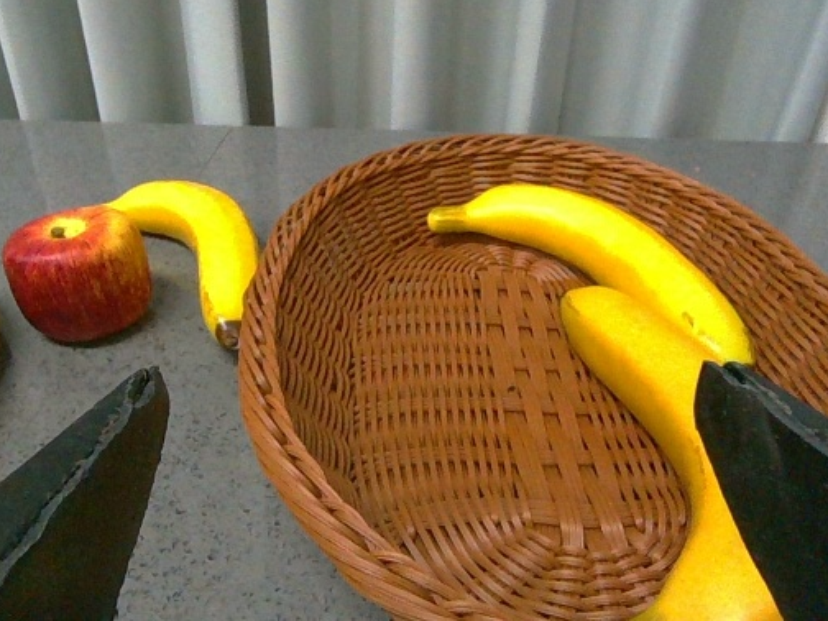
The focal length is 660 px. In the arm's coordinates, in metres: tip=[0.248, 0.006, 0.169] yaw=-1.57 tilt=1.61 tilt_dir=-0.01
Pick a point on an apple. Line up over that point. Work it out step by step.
Apple: pixel (81, 273)
Where the gripper would land: below the image
Offset right in the image ~ -0.150 m
Offset up in the image ~ 0.203 m
Image right, in the arm's axes = (cos(yaw), sin(yaw)) = (cos(-1.57), sin(-1.57)) = (0.001, -1.000)
Image up, in the arm's axes = (-sin(yaw), cos(yaw)) = (1.000, 0.001)
Move = offset right * image right + offset up * image up = -0.150 * (0.001, -1.000) + 0.203 * (1.000, 0.001) = (0.203, 0.150) m
Goal = tip + move = (0.248, 0.006) + (0.203, 0.150) = (0.451, 0.156) m
Distance to move = sqrt(0.203**2 + 0.150**2) = 0.252 m
Already lined up (within 0.02 m)? 0.252 >= 0.02, so no
